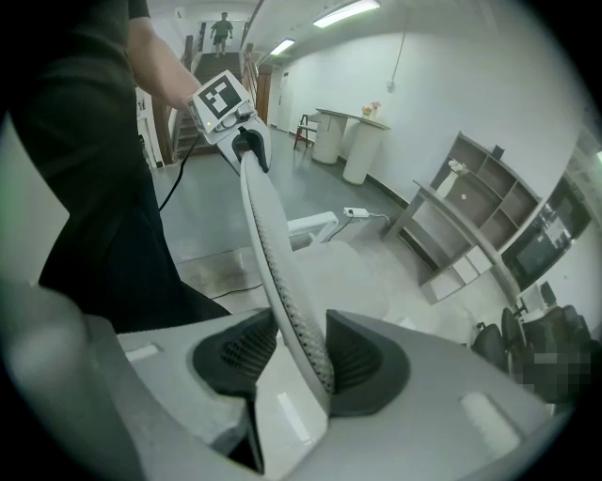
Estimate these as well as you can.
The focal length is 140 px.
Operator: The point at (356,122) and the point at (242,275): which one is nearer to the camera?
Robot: point at (242,275)
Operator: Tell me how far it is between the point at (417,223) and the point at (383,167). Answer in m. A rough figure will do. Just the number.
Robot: 0.9
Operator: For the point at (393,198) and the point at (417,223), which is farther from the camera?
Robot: point at (393,198)
